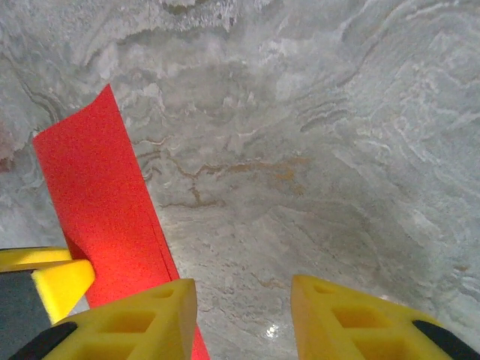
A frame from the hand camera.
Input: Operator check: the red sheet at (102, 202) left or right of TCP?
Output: left
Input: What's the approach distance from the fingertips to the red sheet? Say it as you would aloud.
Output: ten centimetres
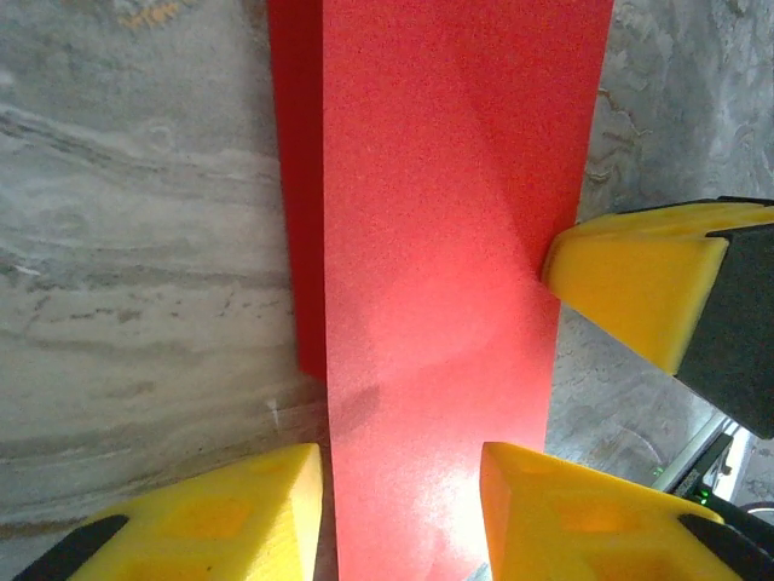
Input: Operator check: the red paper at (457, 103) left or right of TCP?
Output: right
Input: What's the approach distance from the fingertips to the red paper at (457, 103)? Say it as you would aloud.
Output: three centimetres
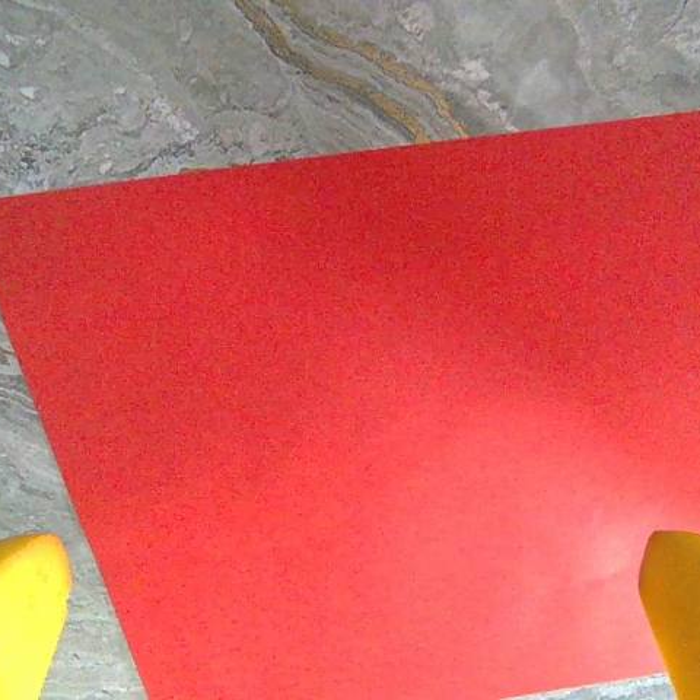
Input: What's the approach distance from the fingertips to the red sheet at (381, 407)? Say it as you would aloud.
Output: six centimetres
